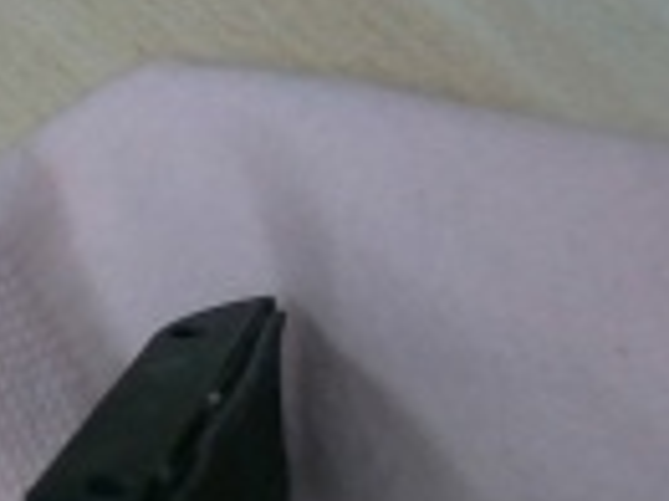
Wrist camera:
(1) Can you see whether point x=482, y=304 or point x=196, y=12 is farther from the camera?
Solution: Looks like point x=196, y=12.
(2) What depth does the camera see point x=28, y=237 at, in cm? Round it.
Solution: Roughly 10 centimetres.
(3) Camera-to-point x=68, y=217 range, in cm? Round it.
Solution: I'd estimate 10 centimetres.
